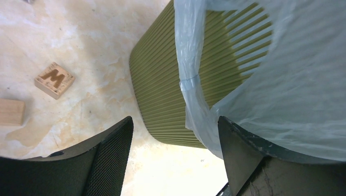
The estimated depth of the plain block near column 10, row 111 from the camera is 17.9 centimeters.
